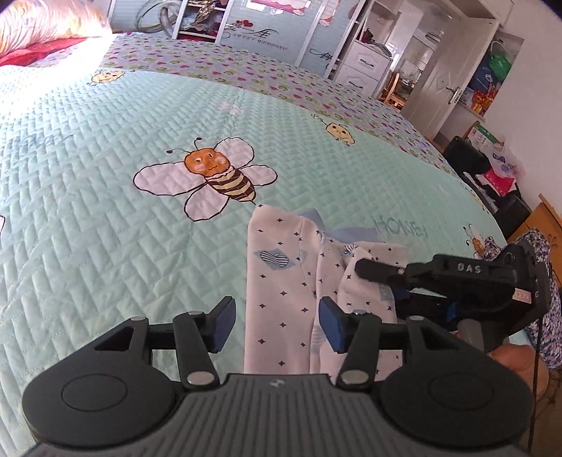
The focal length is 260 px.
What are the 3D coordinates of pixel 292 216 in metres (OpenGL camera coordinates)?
(0.017, 0.024, -0.281)

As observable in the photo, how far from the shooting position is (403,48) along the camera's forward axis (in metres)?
3.30

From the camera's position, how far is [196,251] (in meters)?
0.23

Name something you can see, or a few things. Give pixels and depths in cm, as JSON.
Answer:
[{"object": "bee-print bed quilt", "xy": [105, 225], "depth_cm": 20.6}]

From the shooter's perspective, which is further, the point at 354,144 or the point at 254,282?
the point at 354,144

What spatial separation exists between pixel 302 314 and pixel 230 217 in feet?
0.40

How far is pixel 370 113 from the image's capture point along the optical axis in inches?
37.53

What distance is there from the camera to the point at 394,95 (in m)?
3.94

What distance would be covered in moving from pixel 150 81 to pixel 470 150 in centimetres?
185.4

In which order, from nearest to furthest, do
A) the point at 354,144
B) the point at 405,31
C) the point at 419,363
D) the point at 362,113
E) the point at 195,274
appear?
the point at 419,363
the point at 195,274
the point at 354,144
the point at 362,113
the point at 405,31

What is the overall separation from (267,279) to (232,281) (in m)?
0.03

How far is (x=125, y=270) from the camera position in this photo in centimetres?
18.6

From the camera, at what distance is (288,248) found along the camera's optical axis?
0.26 meters

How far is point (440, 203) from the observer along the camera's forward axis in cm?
53.8

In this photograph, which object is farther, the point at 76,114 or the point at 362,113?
the point at 362,113

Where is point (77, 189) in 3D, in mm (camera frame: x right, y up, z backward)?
(-213, 52, -217)

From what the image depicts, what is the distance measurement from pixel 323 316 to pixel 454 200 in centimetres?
67.8

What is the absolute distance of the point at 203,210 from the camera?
26.2 cm
